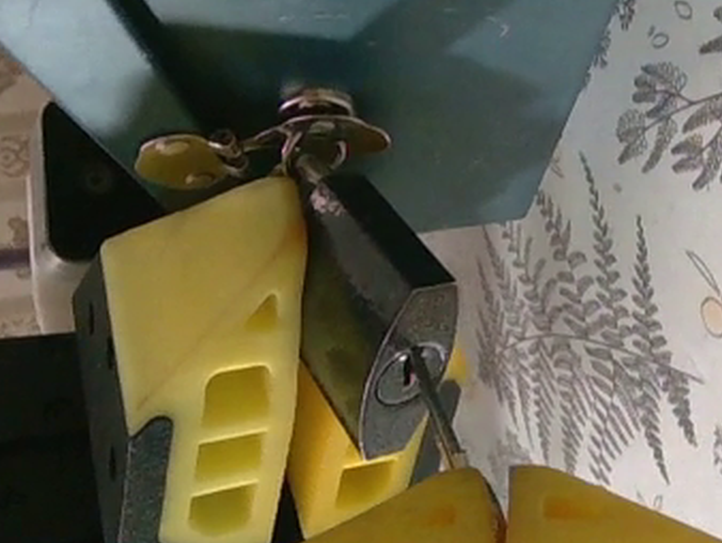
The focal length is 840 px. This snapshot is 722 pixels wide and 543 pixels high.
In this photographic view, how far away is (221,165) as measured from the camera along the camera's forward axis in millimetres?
132

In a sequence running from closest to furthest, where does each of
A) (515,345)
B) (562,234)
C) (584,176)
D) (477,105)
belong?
(477,105) < (584,176) < (562,234) < (515,345)

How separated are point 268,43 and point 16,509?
4.40 inches

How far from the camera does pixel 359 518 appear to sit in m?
0.08

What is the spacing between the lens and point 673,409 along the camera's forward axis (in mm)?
176

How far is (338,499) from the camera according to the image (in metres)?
0.15

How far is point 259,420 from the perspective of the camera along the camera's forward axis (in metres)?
0.14

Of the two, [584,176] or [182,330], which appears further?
[584,176]

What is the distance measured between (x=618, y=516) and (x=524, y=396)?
0.20m

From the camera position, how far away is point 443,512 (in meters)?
0.08

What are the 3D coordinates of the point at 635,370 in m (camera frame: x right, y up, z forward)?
(0.064, -0.023, 0.191)

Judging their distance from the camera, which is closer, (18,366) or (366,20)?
(366,20)

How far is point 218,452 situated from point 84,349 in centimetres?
4.1

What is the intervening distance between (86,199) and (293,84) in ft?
0.35

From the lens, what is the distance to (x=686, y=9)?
0.14 m

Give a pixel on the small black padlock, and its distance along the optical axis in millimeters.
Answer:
(359, 291), 114 millimeters

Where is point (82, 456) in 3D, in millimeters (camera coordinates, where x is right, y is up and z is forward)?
(-53, -36, 176)

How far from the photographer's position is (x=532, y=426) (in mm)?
273

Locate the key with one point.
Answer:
(441, 430)
